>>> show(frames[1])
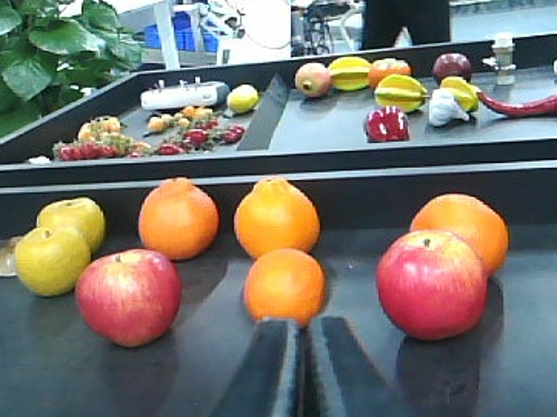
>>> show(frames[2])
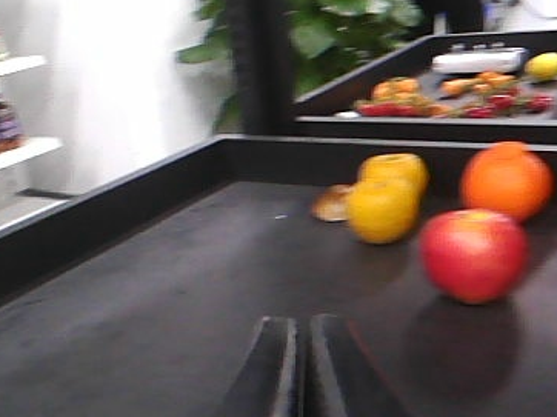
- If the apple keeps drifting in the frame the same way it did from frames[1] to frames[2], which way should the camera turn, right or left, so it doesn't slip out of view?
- Right.
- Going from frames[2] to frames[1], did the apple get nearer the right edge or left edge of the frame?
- Left edge.
